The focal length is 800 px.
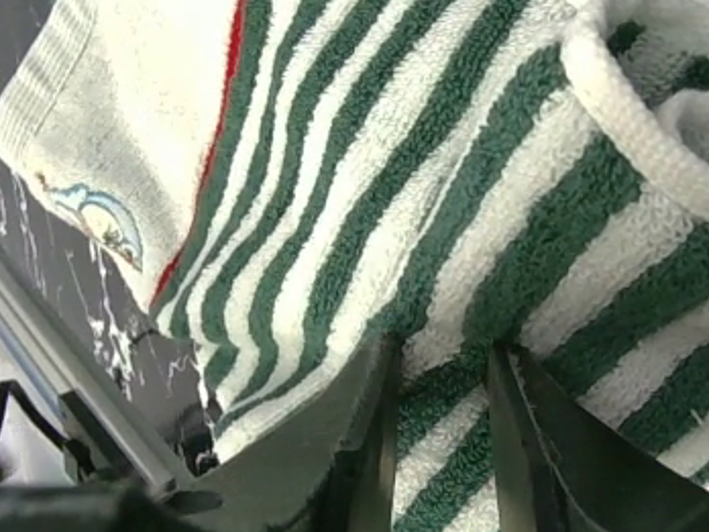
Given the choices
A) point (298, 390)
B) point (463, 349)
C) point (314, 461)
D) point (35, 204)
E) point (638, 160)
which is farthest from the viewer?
point (35, 204)

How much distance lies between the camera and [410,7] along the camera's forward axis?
16.4 centimetres

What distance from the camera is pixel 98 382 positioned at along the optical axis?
20.11 inches

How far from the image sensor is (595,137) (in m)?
0.12

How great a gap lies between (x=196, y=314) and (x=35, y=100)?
109mm

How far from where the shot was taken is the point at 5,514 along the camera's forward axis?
1.42 inches

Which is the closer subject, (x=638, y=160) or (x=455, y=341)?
(x=638, y=160)

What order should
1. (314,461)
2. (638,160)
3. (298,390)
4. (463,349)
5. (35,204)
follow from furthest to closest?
(35,204) > (298,390) > (463,349) > (638,160) > (314,461)

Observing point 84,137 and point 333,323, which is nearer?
point 333,323

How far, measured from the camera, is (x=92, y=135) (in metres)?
0.29

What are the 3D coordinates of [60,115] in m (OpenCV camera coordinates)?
(-0.104, -0.054, 0.296)

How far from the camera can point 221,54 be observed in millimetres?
224

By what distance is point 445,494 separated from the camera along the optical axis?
15.7 centimetres

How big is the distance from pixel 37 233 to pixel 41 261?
0.02 metres

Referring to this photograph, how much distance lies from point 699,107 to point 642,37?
22mm

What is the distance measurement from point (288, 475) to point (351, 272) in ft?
0.35

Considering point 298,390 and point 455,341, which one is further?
point 298,390

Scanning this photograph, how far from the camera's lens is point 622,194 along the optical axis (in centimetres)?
12.0

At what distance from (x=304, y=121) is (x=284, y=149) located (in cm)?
1.3

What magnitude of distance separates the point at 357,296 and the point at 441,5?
69 mm

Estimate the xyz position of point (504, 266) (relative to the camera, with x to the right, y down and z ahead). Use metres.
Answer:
(0.026, 0.000, 0.136)

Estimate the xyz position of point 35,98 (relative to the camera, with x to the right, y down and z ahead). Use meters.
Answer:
(-0.115, -0.061, 0.304)

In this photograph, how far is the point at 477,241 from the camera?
0.457ft
